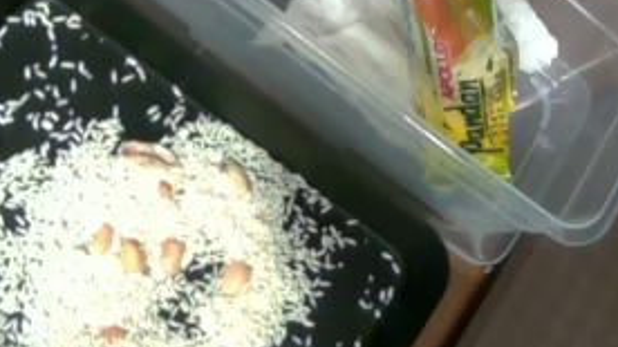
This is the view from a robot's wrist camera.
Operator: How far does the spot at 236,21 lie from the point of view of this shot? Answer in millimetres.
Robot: approx. 341 mm
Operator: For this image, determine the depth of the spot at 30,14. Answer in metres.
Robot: approx. 0.386 m
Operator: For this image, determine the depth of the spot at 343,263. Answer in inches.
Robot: approx. 15.6 in
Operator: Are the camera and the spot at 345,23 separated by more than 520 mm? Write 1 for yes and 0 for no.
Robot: 0
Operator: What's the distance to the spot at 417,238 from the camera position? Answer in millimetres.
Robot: approx. 395 mm
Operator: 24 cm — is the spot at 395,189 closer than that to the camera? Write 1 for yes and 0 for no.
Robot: 0
